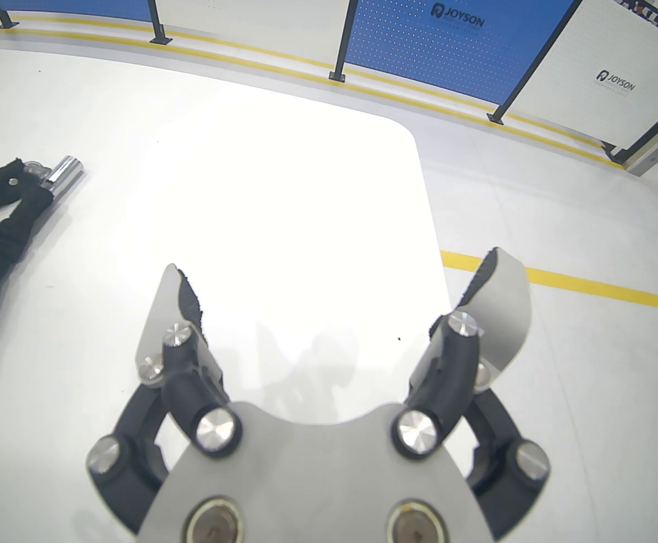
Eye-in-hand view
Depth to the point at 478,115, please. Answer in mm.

2173 millimetres

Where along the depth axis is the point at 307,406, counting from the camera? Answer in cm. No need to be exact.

19 centimetres

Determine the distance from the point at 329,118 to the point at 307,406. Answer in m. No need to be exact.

0.37 metres

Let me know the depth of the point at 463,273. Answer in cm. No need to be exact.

129 centimetres

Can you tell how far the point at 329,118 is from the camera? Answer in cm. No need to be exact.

38 centimetres

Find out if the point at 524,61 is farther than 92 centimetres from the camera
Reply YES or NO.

YES

